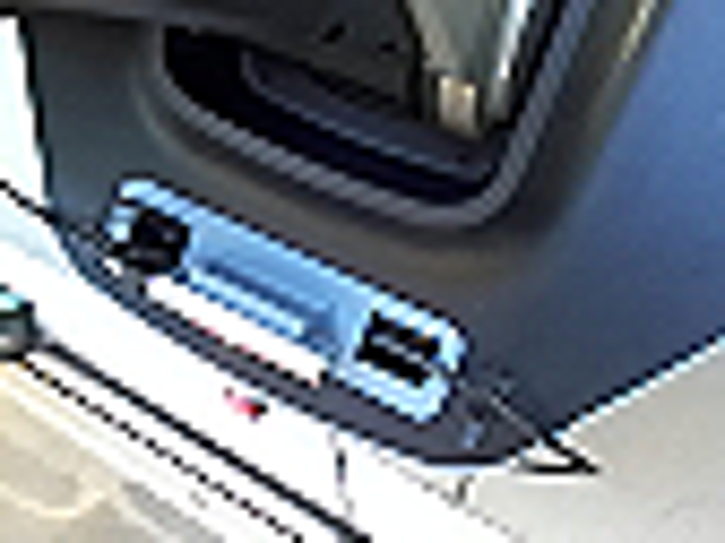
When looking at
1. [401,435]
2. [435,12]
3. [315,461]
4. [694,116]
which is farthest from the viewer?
[315,461]

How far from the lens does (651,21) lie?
331 millimetres

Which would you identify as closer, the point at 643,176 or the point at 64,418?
the point at 643,176

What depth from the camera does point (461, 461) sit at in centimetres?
40.2

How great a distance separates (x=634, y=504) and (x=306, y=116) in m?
0.447

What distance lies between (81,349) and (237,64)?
1.999 feet

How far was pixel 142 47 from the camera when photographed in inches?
17.32

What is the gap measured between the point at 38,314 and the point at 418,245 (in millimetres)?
732

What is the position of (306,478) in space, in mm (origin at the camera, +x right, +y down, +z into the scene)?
(-59, 219, 838)

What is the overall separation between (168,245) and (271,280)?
67 mm

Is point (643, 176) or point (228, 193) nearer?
point (643, 176)

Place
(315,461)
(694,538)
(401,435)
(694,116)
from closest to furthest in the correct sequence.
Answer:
(694,116) → (401,435) → (694,538) → (315,461)

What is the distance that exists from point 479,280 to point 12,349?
30.93 inches

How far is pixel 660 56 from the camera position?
1.091ft

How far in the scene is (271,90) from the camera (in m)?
0.450

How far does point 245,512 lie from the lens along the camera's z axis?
2.860 feet

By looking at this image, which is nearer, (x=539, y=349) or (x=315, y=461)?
(x=539, y=349)

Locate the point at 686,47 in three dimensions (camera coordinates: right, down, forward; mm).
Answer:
(141, -98, 329)

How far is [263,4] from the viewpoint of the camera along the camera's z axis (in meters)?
0.200

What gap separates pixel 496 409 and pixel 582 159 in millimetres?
129

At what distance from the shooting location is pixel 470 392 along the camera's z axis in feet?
1.261

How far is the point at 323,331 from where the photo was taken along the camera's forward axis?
1.356 feet

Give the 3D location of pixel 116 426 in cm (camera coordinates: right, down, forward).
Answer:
(-29.2, 18.4, 94.8)
